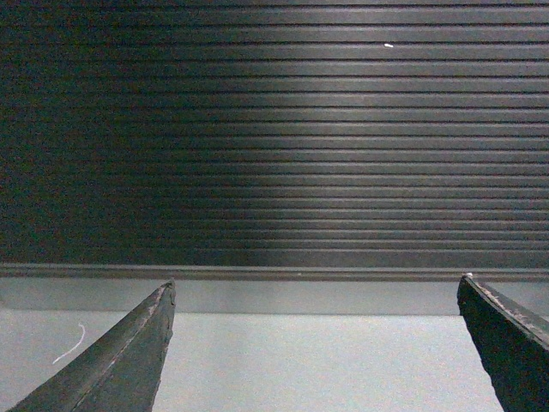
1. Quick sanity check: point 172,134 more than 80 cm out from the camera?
No.
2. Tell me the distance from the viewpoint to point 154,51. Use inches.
Around 19.8 in.
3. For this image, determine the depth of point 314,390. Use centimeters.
Around 63.3 cm.
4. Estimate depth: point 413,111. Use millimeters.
Around 538 mm.
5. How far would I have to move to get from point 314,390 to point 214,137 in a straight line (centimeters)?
Around 48.6 cm.
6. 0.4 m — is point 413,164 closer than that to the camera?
No.
